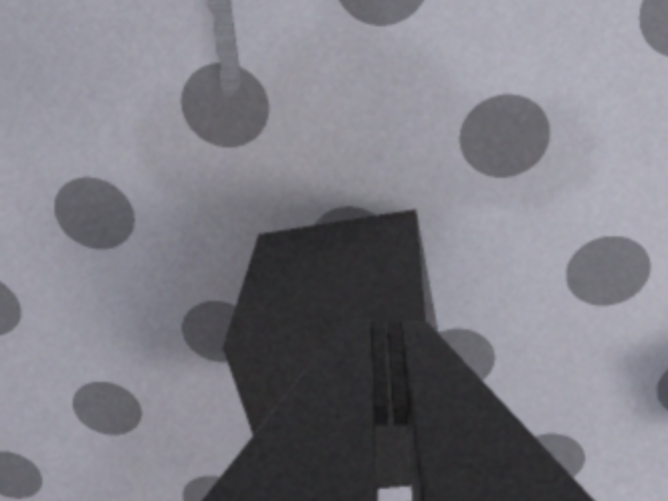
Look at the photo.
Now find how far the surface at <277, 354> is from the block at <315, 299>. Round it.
around 2 centimetres
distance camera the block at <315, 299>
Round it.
around 19 centimetres
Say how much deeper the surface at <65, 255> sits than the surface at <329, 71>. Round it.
around 4 centimetres
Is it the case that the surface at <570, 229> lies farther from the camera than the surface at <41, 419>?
no
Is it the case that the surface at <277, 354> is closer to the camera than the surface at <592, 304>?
yes
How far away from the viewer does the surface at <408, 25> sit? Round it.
around 20 centimetres
